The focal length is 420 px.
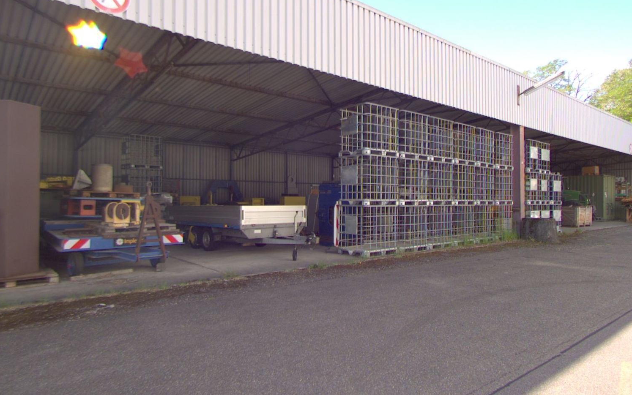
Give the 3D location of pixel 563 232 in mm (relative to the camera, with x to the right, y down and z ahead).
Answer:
(9759, 1329, 16415)

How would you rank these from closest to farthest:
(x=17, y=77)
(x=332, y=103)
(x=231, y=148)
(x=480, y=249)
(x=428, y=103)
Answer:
1. (x=480, y=249)
2. (x=17, y=77)
3. (x=332, y=103)
4. (x=428, y=103)
5. (x=231, y=148)

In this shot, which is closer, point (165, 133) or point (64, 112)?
point (64, 112)

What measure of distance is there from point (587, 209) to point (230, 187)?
695 inches

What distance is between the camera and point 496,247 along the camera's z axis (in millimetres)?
11906

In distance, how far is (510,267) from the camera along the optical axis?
28.4 ft

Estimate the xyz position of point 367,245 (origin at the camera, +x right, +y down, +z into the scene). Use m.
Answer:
(1.29, 1.16, 10.59)

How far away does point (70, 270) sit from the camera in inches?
278

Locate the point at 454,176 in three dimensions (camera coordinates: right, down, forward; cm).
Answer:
(388, -56, 1174)

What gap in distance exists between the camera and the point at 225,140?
22538 mm

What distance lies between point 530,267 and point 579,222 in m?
14.4

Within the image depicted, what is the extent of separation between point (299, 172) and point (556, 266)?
18784 mm

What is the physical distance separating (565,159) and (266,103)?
24.9 m

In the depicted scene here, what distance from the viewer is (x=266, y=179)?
24.8 m

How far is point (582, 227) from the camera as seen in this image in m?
17.5

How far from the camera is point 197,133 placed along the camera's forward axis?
20553 millimetres

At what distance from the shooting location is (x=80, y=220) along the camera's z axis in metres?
8.84

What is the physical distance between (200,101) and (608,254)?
1372 cm

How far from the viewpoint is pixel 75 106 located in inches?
612

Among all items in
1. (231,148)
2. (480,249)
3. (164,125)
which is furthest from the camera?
(231,148)

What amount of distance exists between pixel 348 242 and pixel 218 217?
3354 mm

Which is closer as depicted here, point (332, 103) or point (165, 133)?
point (332, 103)

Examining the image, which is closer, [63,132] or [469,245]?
[469,245]
